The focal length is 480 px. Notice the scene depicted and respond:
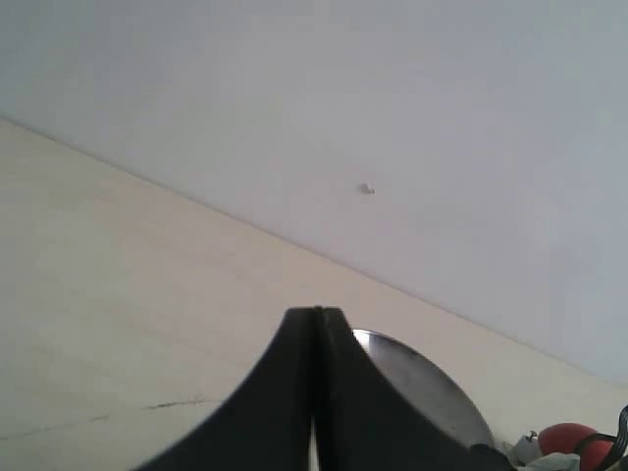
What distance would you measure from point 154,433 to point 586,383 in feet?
2.281

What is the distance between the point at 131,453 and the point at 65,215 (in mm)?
287

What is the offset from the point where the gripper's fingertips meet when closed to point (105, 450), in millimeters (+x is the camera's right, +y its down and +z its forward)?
(-136, 122, 197)

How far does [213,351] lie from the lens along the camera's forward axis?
1.445ft

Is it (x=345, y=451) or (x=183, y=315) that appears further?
(x=183, y=315)

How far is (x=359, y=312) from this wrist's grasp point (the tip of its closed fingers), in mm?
518

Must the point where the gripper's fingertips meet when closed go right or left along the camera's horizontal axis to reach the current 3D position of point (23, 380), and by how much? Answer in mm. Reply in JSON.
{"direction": "left", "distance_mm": 199}

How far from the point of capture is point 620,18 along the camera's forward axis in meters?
0.579

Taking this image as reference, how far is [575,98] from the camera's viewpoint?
2.033ft

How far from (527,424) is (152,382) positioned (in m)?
0.447

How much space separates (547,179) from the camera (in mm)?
665

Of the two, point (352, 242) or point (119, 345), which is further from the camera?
point (352, 242)

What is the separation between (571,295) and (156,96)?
0.666 metres

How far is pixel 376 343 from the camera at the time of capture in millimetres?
559

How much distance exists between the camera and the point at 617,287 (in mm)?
737

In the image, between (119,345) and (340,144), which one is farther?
(340,144)

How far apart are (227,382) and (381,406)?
1.215 ft

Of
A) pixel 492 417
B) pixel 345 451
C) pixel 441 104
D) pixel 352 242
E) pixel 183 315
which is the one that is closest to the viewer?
pixel 345 451

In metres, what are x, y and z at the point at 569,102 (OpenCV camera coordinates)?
(0.328, -0.141, 0.621)

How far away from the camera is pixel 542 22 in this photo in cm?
58.1

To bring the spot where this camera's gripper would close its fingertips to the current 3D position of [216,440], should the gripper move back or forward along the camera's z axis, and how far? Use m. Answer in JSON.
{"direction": "back", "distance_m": 0.055}

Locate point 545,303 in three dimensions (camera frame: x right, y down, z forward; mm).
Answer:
(359, 139, 750)

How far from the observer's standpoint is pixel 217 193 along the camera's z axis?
0.676 meters

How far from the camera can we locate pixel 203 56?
598mm

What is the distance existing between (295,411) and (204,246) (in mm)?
532

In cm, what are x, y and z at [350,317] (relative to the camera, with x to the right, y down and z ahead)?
(4.9, 13.1, 60.5)

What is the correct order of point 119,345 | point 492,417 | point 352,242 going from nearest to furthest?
point 119,345
point 492,417
point 352,242
